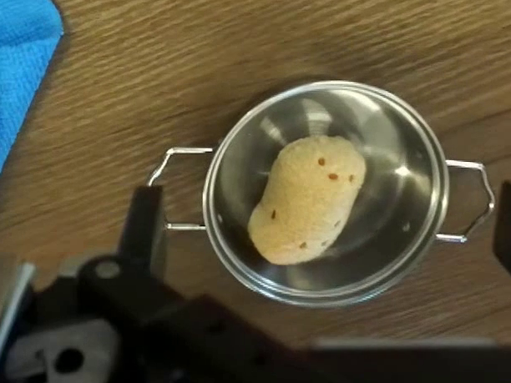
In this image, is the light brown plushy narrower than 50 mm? Yes
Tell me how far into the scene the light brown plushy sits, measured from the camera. Approximately 258 mm
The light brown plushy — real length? Approximately 62 mm
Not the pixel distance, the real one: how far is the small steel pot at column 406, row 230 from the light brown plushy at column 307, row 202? Approximately 49 mm
